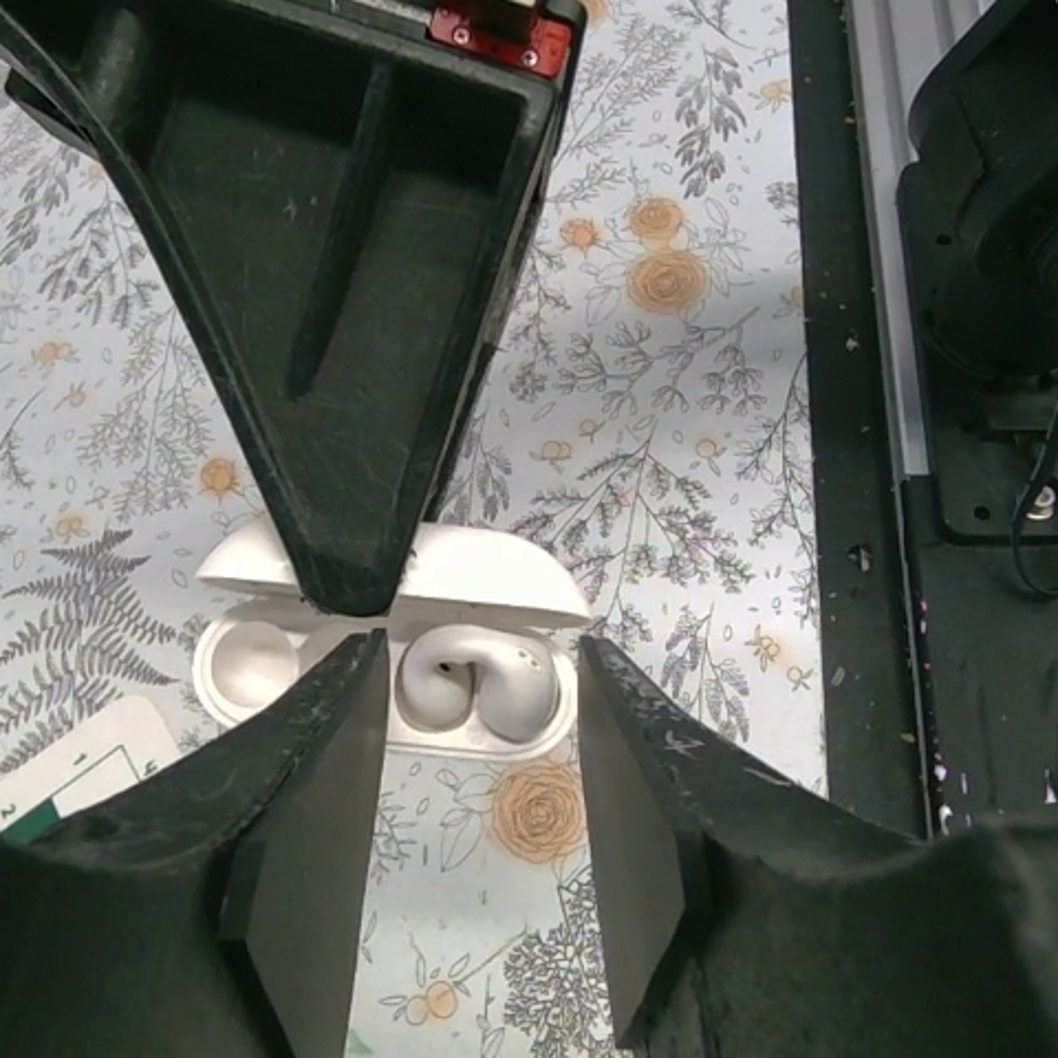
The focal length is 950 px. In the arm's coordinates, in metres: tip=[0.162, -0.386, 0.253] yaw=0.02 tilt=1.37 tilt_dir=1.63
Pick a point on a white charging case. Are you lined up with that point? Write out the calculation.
White charging case: at (483, 578)
Going straight down, the gripper lands at: (487, 674)
Offset right in the image ≈ 0.002 m
Offset up in the image ≈ 0.011 m
Image right, in the arm's axes = (cos(yaw), sin(yaw)) = (cos(0.02), sin(0.02)) = (1.000, 0.020)
Image up, in the arm's axes = (-sin(yaw), cos(yaw)) = (-0.020, 1.000)
Move = offset right × image right + offset up × image up = 0.002 × (1.000, 0.020) + 0.011 × (-0.020, 1.000) = (0.002, 0.011) m
Goal = tip + move = (0.162, -0.386) + (0.002, 0.011) = (0.164, -0.375) m
Distance to move = √(0.002² + 0.011²) = 0.011 m
Lined up (within 0.02 m)? 0.011 < 0.02, so yes
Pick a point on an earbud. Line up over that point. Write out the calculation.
Earbud: at (477, 671)
Going straight down, the gripper lands at: (487, 674)
Offset right in the image ≈ -0.002 m
Offset up in the image ≈ 0.002 m
Image right, in the arm's axes = (cos(yaw), sin(yaw)) = (cos(0.02), sin(0.02)) = (1.000, 0.020)
Image up, in the arm's axes = (-sin(yaw), cos(yaw)) = (-0.020, 1.000)
Move = offset right × image right + offset up × image up = -0.002 × (1.000, 0.020) + 0.002 × (-0.020, 1.000) = (-0.002, 0.002) m
Goal = tip + move = (0.162, -0.386) + (-0.002, 0.002) = (0.160, -0.384) m
Distance to move = √((-0.002)² + 0.002²) = 0.003 m
Lined up before the move (within 0.02 m)? 0.003 < 0.02, so yes
